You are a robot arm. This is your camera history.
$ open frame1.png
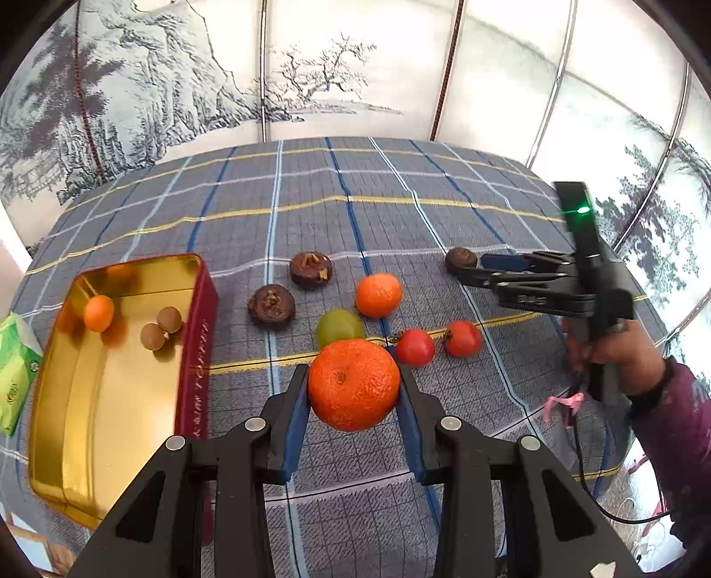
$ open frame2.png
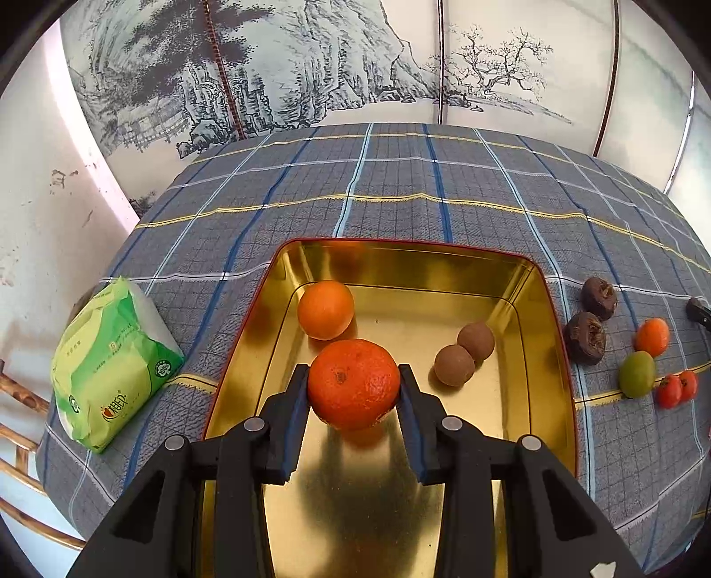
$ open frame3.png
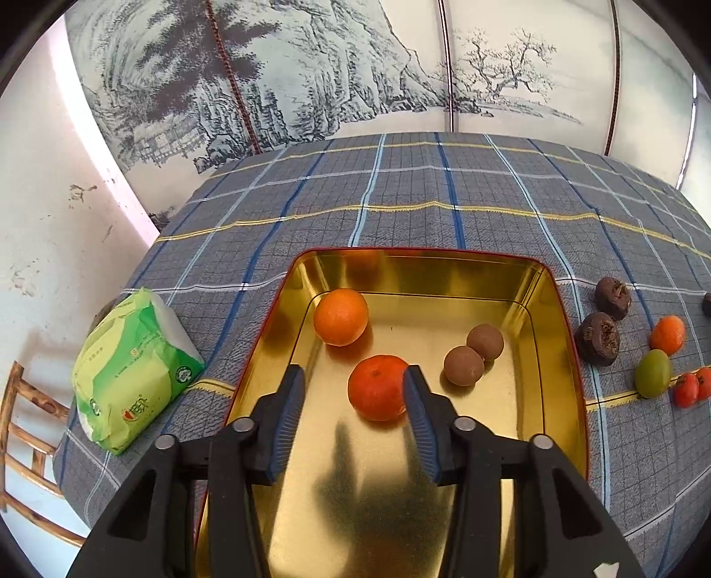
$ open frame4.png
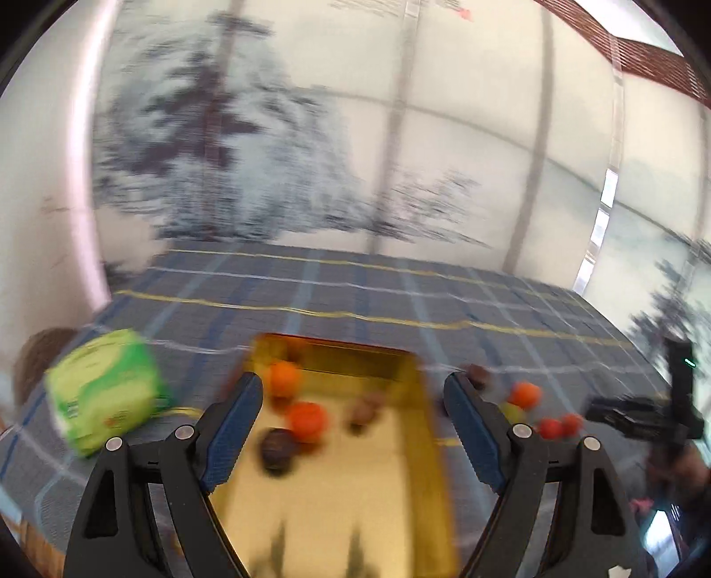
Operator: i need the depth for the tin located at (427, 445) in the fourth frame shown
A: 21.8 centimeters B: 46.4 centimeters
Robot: A
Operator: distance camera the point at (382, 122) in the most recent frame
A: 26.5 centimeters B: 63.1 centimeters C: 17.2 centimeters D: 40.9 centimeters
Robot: B
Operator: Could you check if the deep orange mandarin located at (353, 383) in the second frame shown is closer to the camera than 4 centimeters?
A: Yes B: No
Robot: B
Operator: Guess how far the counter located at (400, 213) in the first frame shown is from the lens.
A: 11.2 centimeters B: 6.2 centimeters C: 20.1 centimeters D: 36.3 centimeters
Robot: D
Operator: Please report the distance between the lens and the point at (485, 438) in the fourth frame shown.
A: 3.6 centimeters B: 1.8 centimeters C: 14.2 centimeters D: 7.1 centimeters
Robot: D
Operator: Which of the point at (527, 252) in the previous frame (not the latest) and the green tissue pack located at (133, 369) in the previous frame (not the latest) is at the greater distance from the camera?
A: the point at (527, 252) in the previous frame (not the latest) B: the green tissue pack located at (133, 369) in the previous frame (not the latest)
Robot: A
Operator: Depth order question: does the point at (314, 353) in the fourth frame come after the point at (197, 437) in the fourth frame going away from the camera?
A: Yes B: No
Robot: A
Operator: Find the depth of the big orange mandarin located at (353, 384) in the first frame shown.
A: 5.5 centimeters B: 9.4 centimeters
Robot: B
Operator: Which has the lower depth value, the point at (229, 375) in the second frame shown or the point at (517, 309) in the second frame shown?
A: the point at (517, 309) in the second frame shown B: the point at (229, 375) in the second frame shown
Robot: B
